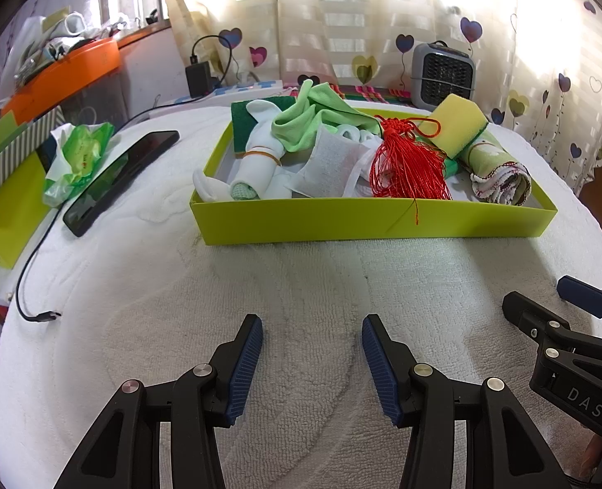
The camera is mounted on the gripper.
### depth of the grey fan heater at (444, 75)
It's about 314 millimeters away.

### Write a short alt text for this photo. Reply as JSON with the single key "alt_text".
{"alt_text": "A robot gripper facing a shallow box of cloths and other small items on a white-covered table, with heart-patterned curtains behind."}

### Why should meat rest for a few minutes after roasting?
Resting helps the meat keep its juices when it is cut.

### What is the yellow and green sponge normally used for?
It is normally used for scrubbing and washing dishes.

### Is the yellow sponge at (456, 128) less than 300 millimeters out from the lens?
yes

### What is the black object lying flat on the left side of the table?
A smartphone

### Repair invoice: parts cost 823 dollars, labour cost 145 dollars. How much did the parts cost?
The parts cost 823 dollars.

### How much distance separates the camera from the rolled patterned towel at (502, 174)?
142 millimeters from the camera.

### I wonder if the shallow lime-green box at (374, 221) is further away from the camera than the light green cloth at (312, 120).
no

